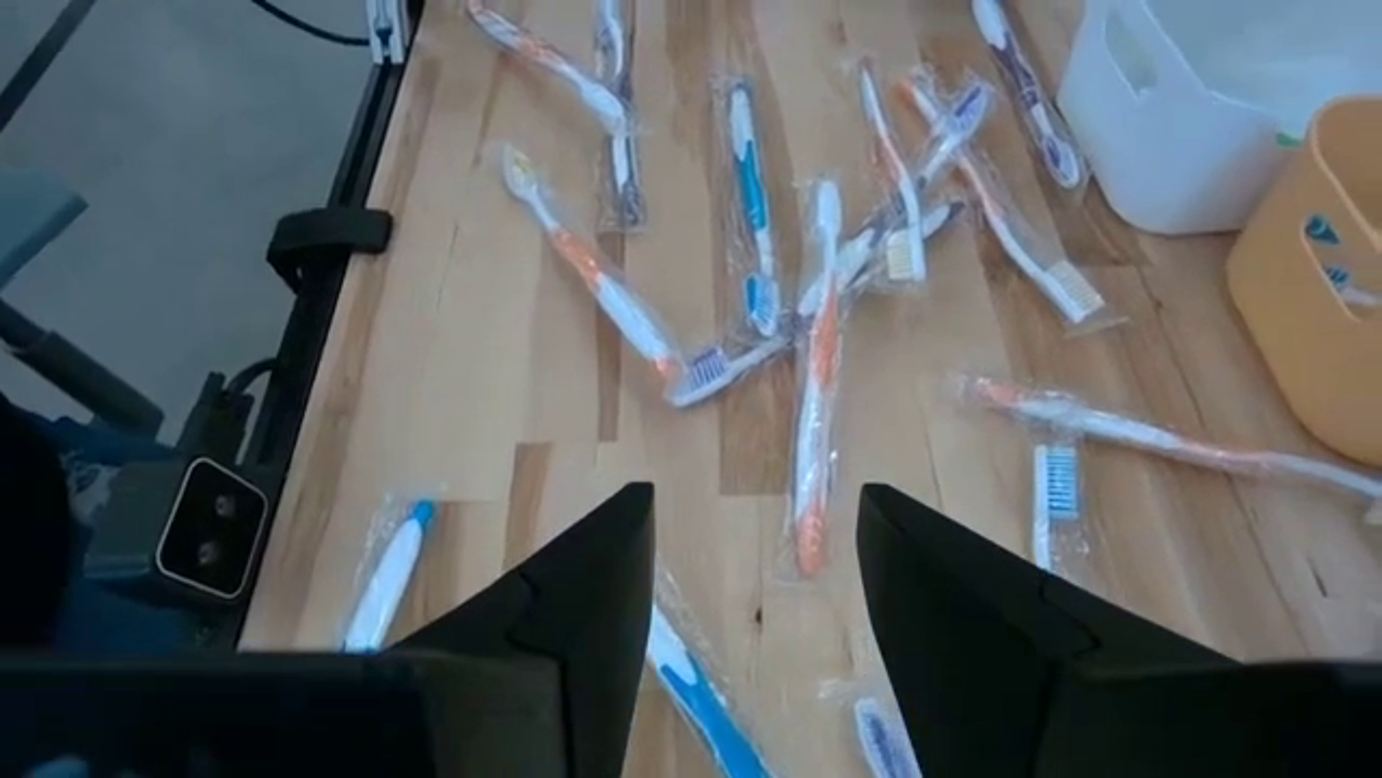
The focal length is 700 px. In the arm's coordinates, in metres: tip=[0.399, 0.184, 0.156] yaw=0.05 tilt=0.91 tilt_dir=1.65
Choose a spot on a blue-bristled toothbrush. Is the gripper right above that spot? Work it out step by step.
Blue-bristled toothbrush: at (761, 284)
Where the gripper would land: (738, 688)
Error right in the image ≈ 0.014 m
Error up in the image ≈ 0.169 m
Image right, in the arm's axes = (cos(yaw), sin(yaw)) = (cos(0.05), sin(0.05)) = (0.999, 0.050)
Image up, in the arm's axes = (-sin(yaw), cos(yaw)) = (-0.050, 0.999)
Move = error right × image right + error up × image up = 0.014 × (0.999, 0.050) + 0.169 × (-0.050, 0.999) = (0.006, 0.170) m
Target = tip + move = (0.399, 0.184) + (0.006, 0.170) = (0.405, 0.354) m
Length of the move = √(0.006² + 0.170²) = 0.170 m
Lined up (within 0.02 m)? 0.170 ≥ 0.02, so no
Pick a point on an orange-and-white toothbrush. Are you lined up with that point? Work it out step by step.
Orange-and-white toothbrush: at (823, 342)
Where the gripper would land: (738, 688)
Error right in the image ≈ 0.040 m
Error up in the image ≈ 0.136 m
Image right, in the arm's axes = (cos(yaw), sin(yaw)) = (cos(0.05), sin(0.05)) = (0.999, 0.050)
Image up, in the arm's axes = (-sin(yaw), cos(yaw)) = (-0.050, 0.999)
Move = error right × image right + error up × image up = 0.040 × (0.999, 0.050) + 0.136 × (-0.050, 0.999) = (0.033, 0.138) m
Target = tip + move = (0.399, 0.184) + (0.033, 0.138) = (0.432, 0.322) m
Length of the move = √(0.033² + 0.138²) = 0.142 m
Lined up (within 0.02 m)? 0.142 ≥ 0.02, so no
